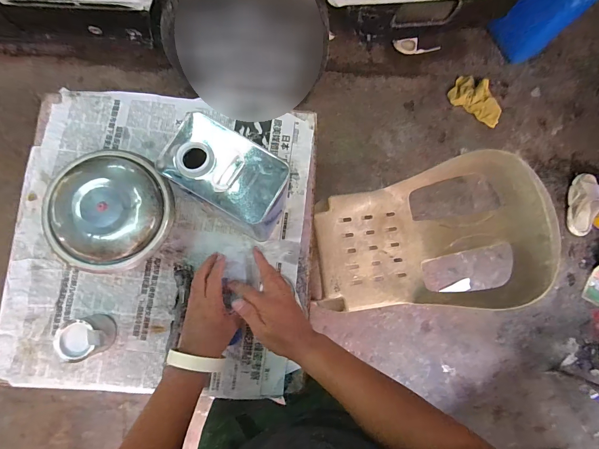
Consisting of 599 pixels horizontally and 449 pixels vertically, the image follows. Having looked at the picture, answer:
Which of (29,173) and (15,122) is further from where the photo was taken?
(15,122)

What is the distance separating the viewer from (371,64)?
5.360ft

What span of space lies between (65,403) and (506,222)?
1793 mm

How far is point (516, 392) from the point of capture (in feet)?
4.902

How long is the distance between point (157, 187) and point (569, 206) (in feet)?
5.894

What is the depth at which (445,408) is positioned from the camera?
1383 mm

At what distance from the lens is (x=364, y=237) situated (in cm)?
106.0

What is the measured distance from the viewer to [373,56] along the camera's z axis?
1622 mm

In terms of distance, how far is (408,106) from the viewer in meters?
1.598

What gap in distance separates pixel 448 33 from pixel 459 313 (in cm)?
137.7

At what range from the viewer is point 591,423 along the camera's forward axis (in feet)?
4.589

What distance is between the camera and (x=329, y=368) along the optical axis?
44.7 cm

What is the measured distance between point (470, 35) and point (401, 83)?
39.9 cm

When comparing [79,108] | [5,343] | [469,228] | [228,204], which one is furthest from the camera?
[469,228]

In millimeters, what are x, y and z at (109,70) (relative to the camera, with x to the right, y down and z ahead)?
(-918, -745, 1522)

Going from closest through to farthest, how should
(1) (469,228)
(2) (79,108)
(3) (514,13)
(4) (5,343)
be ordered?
(4) (5,343) → (2) (79,108) → (1) (469,228) → (3) (514,13)

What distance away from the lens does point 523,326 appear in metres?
1.480

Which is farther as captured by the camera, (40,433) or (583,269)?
(583,269)

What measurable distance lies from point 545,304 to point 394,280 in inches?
41.46

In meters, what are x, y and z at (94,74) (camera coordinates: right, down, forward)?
(-0.983, -0.717, 1.507)

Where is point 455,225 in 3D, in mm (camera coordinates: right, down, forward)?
(474, 3, 959)

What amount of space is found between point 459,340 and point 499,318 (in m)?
0.234

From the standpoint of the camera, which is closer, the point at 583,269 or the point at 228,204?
the point at 228,204
